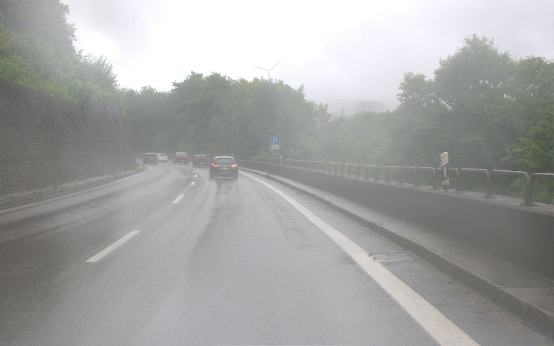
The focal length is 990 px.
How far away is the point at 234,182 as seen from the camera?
60.8m

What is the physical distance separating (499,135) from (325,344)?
55511mm

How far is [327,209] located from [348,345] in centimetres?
1986

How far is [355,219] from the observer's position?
78.4 feet

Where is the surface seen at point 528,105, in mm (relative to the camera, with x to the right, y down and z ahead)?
(12376, -3098, 48233)

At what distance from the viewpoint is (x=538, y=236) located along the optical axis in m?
11.1

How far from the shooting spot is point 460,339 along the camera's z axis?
27.0ft

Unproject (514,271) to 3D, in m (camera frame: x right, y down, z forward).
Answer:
(2.77, 1.17, 11.43)

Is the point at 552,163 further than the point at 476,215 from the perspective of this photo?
Yes

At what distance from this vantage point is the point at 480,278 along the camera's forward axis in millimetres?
11051

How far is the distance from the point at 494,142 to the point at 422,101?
5.47 meters

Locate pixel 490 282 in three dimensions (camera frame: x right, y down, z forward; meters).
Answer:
(2.29, 1.20, 10.53)

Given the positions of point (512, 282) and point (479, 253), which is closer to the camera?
point (512, 282)

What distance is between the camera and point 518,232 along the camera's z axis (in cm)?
1231

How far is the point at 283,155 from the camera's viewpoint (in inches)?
2903

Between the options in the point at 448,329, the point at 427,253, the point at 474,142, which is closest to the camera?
the point at 448,329

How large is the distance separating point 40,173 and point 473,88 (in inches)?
1306

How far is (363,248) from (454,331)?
7678 millimetres

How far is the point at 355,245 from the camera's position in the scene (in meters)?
16.8

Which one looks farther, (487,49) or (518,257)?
(487,49)

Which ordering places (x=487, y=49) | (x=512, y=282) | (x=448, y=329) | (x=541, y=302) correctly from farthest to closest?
(x=487, y=49), (x=512, y=282), (x=541, y=302), (x=448, y=329)

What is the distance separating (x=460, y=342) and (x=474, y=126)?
175 ft

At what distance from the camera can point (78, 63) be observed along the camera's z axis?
7308 cm
